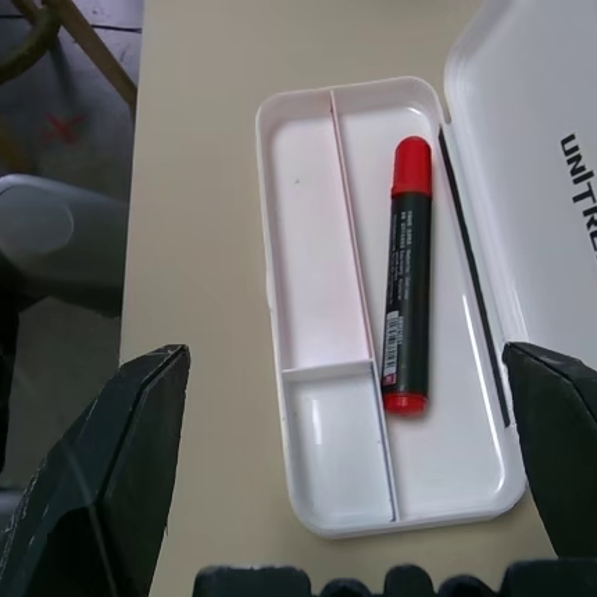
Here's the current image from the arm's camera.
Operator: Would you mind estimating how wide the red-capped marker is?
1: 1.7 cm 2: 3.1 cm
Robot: 1: 1.7 cm
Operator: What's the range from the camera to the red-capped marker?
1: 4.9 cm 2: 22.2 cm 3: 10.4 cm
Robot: 2: 22.2 cm
